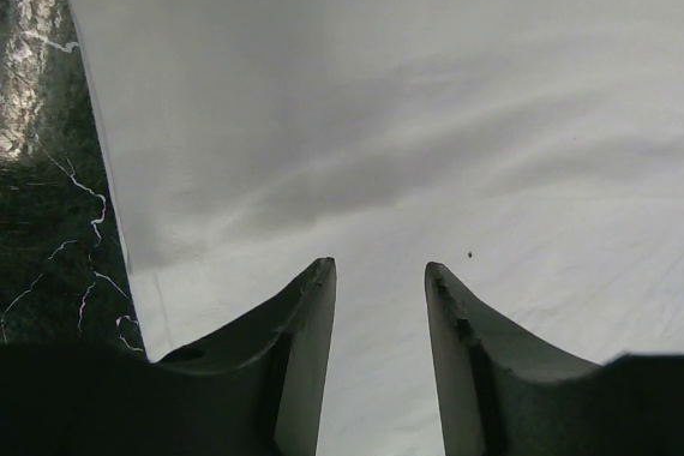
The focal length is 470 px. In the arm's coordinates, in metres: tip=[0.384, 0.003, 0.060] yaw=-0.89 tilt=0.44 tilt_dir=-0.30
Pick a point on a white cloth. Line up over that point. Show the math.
White cloth: pixel (532, 94)
Where the gripper would land: (340, 197)
Gap right in the picture ~ 0.074 m
Gap up in the picture ~ 0.035 m
Picture right, in the arm's axes = (cos(yaw), sin(yaw)) = (cos(-0.89), sin(-0.89)) = (0.629, -0.777)
Picture up, in the arm's axes = (-sin(yaw), cos(yaw)) = (0.777, 0.629)
Move = gap right * picture right + gap up * picture up = 0.074 * (0.629, -0.777) + 0.035 * (0.777, 0.629) = (0.074, -0.035) m
New position = tip + move = (0.384, 0.003) + (0.074, -0.035) = (0.458, -0.032) m
Distance to move = sqrt(0.074**2 + (-0.035)**2) = 0.082 m
Lined up before the move (within 0.02 m)? 0.082 >= 0.02, so no
